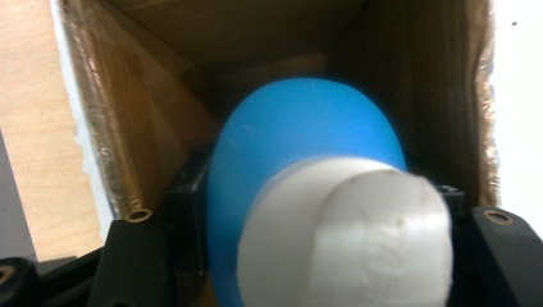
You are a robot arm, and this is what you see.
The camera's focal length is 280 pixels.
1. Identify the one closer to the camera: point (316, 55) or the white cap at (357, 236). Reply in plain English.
Going with the white cap at (357, 236).
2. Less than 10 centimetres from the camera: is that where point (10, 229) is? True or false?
False.
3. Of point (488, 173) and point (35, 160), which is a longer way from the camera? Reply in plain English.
Point (35, 160) is further.
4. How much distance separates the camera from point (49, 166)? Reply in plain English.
Roughly 25.4 centimetres from the viewpoint.
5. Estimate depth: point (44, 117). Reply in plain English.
Roughly 24.9 centimetres.
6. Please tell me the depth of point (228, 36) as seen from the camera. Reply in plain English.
Its depth is about 12.8 centimetres.
